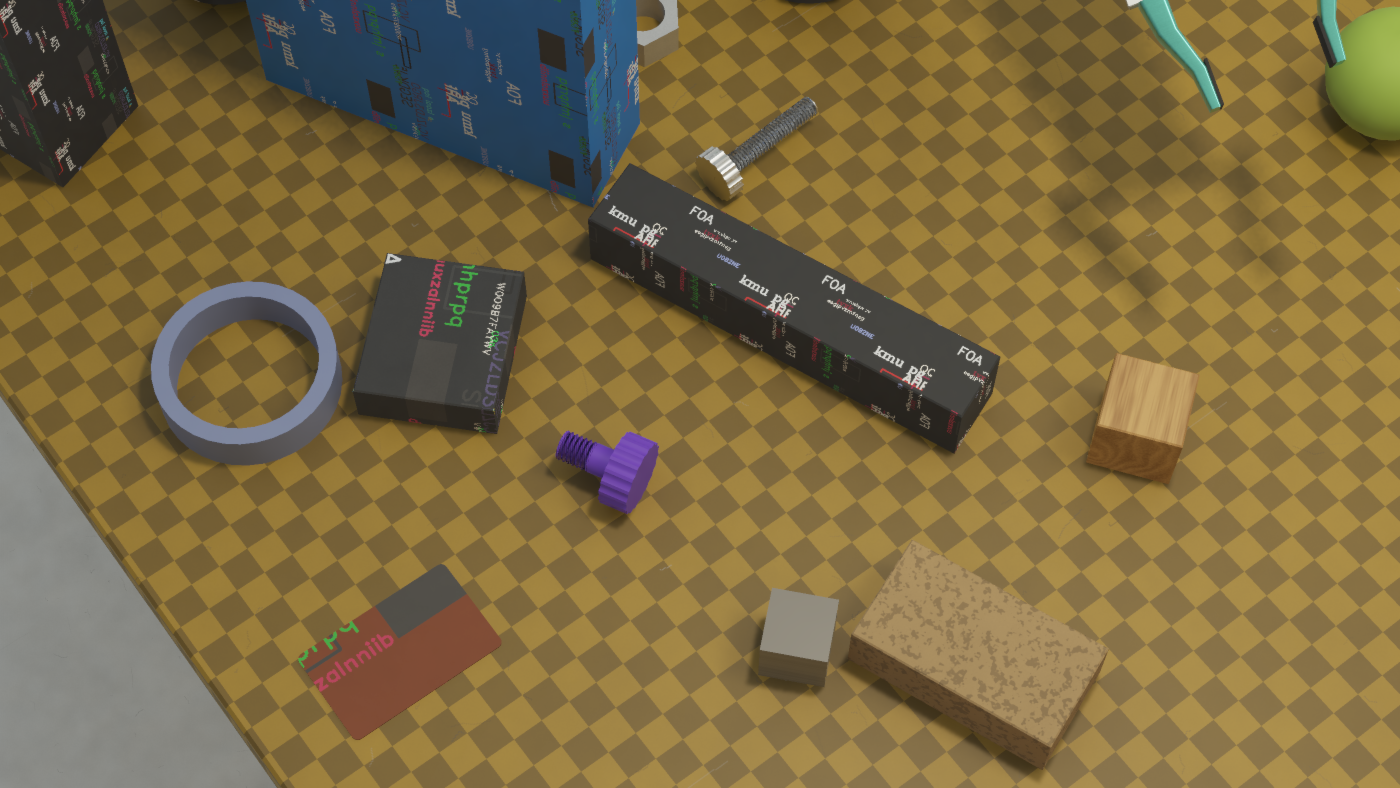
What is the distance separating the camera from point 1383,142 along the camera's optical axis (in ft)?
4.551

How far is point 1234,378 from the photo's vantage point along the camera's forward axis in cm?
131.9

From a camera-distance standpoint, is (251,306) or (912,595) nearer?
(912,595)

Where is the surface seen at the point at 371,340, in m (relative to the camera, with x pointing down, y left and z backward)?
(-0.027, 0.167, -1.297)

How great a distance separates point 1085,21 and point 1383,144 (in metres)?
0.176

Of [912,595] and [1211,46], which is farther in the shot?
[1211,46]

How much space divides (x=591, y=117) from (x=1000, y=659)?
13.46 inches

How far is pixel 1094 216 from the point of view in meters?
1.365

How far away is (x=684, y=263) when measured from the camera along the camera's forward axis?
1.302 meters

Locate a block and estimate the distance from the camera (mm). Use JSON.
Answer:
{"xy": [1143, 418], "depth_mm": 1260}

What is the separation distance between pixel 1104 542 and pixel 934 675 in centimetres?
12.8

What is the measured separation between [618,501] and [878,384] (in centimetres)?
14.4

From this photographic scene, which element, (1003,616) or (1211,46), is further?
(1211,46)

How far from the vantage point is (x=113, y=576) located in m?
1.938

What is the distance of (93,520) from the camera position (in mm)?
1281

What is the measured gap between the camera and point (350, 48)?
4.374 ft

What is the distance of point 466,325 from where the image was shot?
130.1cm

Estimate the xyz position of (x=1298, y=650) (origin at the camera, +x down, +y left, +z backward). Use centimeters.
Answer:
(12.5, -29.3, -124.9)
